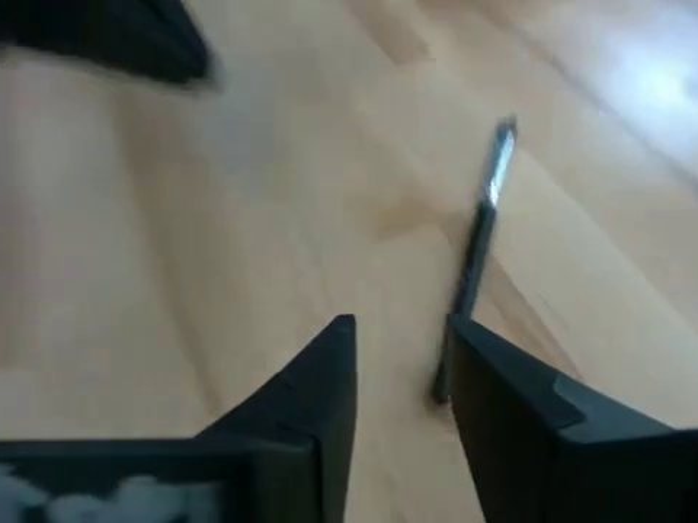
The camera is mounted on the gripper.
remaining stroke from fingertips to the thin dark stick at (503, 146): 12.5 centimeters.
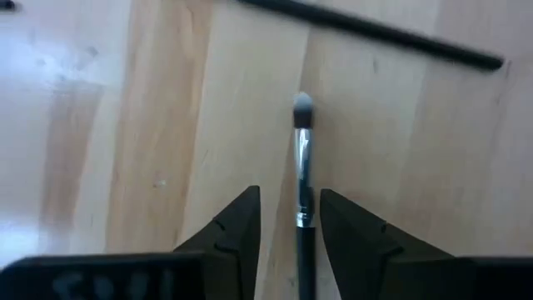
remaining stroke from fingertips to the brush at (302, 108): 1.6 centimeters.
